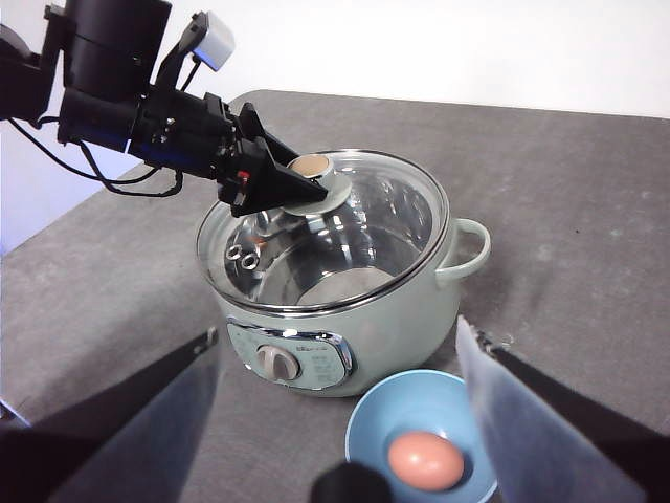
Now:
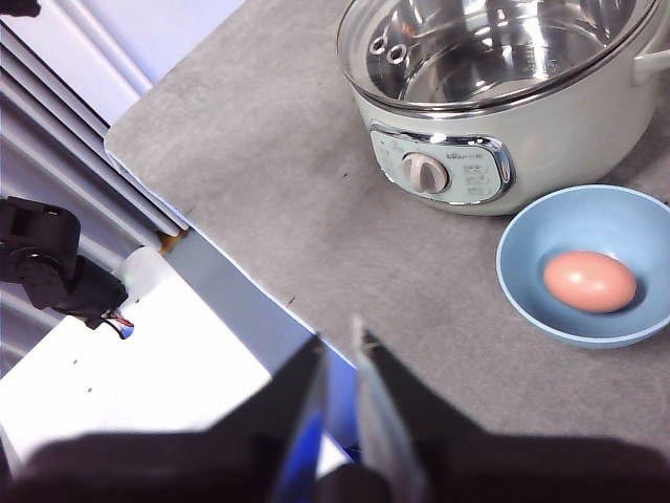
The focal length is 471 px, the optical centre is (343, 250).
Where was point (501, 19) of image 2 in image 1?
[338, 224]
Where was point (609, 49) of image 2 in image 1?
[417, 264]
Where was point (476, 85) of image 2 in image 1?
[323, 275]
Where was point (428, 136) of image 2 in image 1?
[280, 332]
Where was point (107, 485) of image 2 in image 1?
on the gripper
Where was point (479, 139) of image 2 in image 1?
[324, 335]
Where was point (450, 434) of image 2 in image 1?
on the gripper
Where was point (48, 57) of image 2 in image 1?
out of view
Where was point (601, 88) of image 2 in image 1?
[414, 293]
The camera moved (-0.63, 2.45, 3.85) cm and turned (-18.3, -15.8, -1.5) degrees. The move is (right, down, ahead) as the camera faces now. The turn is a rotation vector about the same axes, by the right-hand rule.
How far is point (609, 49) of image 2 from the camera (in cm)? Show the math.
In image 1: (417, 264)
Lens distortion: small
With the camera's turn undone = (417, 264) rotated by (18.3, 15.8, 1.5) degrees = (570, 107)
Parallax in y = 107 - 49 = 58 px
Pixels from centre = 107 - 250 = -143 px
Depth = (focal length * move down - pixels from centre * move ahead) / parallax = (471 * 2.45 - (-143) * 3.85) / 58 = (1153.95 - (-550.55)) / 58 = 1704.5 / 58 = 29.4 cm
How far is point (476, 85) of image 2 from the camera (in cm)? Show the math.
In image 1: (323, 275)
Lens distortion: small
With the camera's turn undone = (323, 275) rotated by (18.3, 15.8, 1.5) degrees = (459, 120)
Parallax in y = 120 - 85 = 35 px
Pixels from centre = 120 - 250 = -130 px
Depth = (focal length * move down - pixels from centre * move ahead) / parallax = (471 * 2.45 - (-130) * 3.85) / 35 = (1153.95 - (-500.5)) / 35 = 1654.45 / 35 = 47.3 cm
